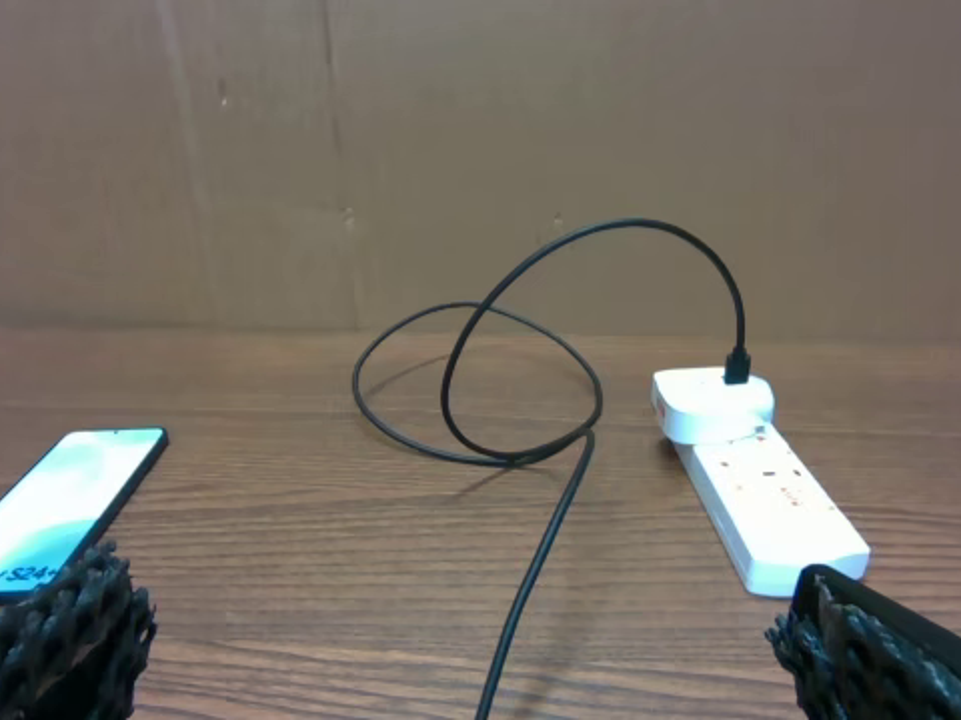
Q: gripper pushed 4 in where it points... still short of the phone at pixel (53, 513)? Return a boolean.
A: true
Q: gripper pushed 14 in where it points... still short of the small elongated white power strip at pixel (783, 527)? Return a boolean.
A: false
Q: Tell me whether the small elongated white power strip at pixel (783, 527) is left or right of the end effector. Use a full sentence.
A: To center on the small elongated white power strip at pixel (783, 527), the arm must translate right.
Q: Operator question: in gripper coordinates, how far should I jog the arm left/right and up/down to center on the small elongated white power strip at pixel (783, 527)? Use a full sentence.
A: The alignment correction needed for the small elongated white power strip at pixel (783, 527) in the end effector's frame is 6 in to the right and 6 in down.
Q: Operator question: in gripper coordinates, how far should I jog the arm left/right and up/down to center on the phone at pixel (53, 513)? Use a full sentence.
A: In the gripper's frame, pointing the fingers straight at the phone at pixel (53, 513) calls for a shift of 10 in to the left and 7 in down.
